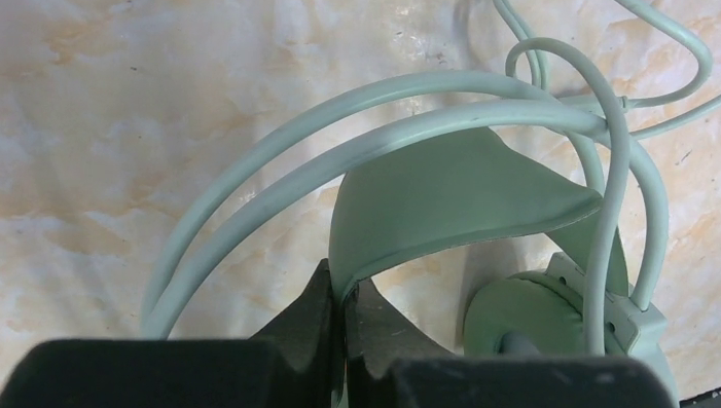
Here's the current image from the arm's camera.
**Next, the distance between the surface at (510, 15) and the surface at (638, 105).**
3.7 inches.

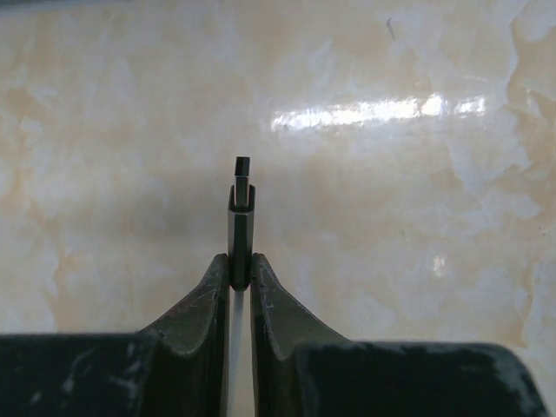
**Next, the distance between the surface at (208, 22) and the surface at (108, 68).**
2.1 inches.

